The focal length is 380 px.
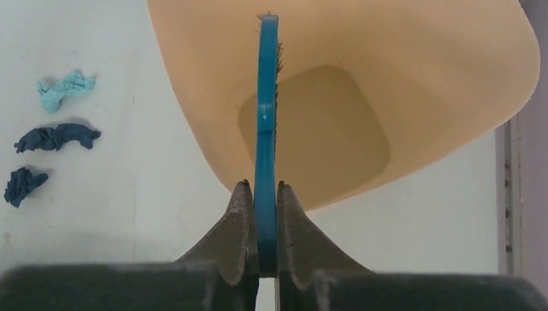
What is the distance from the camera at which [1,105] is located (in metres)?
0.51

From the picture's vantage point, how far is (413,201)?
45.7cm

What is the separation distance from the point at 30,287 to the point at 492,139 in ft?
1.73

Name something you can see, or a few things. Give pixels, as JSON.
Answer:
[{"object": "beige bin", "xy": [439, 50]}, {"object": "blue brush", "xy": [269, 95]}]

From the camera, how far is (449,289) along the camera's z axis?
0.03 metres

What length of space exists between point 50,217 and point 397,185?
43.9 cm

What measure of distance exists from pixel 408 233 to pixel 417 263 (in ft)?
0.12

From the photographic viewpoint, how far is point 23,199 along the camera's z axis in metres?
0.48

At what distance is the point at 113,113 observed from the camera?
50.1 centimetres

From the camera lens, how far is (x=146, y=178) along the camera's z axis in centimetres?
48.0

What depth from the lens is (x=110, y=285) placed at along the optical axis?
1.30 inches

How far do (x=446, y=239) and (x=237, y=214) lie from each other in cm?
41.1

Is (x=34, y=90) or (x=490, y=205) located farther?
(x=34, y=90)

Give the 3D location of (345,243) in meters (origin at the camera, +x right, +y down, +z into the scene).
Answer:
(0.086, 0.105, 0.450)

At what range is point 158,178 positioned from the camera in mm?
479

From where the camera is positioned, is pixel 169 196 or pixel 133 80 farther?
pixel 133 80

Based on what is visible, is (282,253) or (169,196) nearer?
(282,253)

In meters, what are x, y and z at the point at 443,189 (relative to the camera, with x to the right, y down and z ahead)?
(0.206, 0.041, 0.458)
